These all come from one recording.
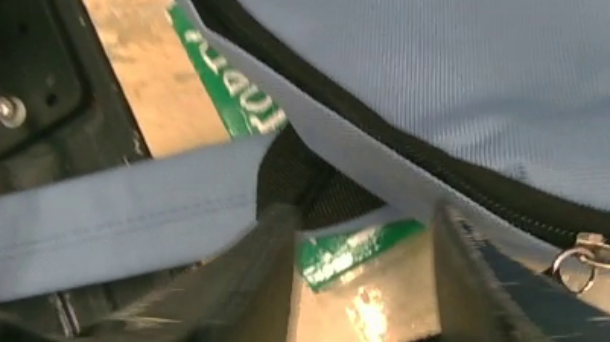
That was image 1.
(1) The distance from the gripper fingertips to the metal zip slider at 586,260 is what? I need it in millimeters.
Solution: 53 mm.
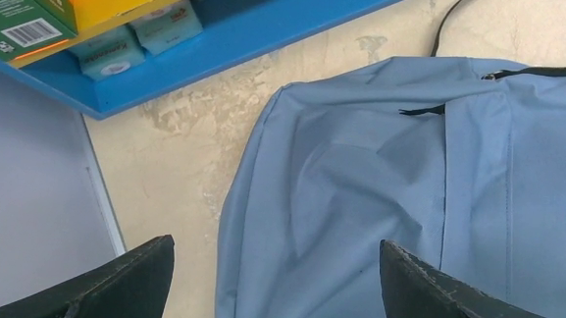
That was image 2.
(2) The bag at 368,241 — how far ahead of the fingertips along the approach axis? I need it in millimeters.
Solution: 70 mm.
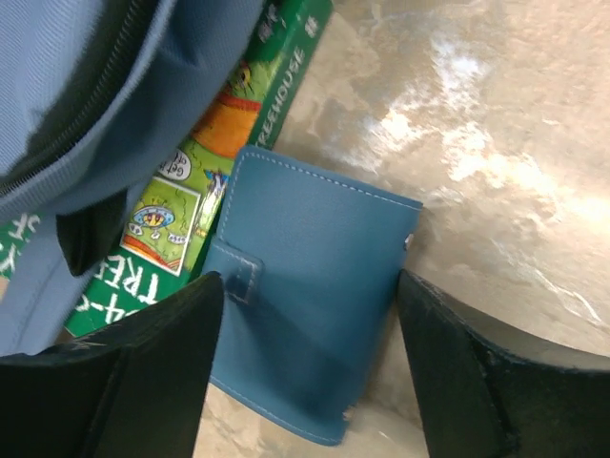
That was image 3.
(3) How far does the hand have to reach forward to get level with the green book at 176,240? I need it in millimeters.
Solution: 22 mm.
